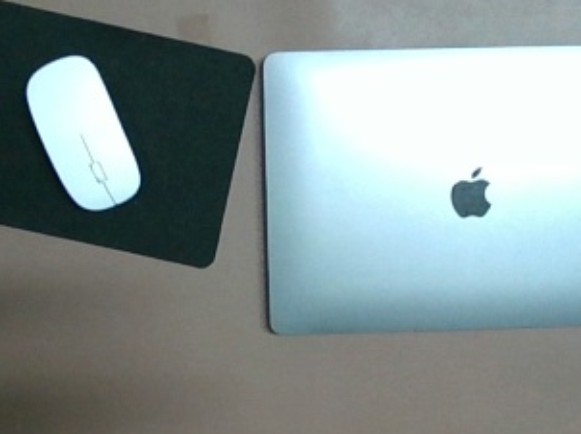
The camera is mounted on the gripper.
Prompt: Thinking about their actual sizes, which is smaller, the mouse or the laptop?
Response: the mouse

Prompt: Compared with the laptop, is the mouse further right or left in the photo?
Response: left

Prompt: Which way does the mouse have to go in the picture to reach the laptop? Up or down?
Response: down

